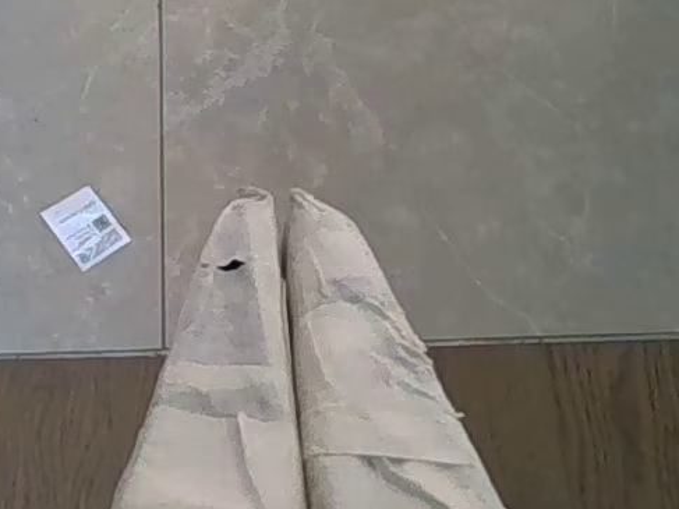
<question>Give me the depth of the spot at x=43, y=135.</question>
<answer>0.816 meters</answer>
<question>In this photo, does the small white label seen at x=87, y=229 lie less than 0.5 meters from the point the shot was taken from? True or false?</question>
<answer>False</answer>
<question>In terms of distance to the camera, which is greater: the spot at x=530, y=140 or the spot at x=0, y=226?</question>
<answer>The spot at x=530, y=140</answer>
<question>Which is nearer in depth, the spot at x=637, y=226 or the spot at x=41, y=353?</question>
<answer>The spot at x=41, y=353</answer>
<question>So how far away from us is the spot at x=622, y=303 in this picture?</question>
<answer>0.816 meters</answer>
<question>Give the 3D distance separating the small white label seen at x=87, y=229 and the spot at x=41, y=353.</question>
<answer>0.122 meters</answer>
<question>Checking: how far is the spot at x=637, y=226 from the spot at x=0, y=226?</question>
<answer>0.564 meters</answer>
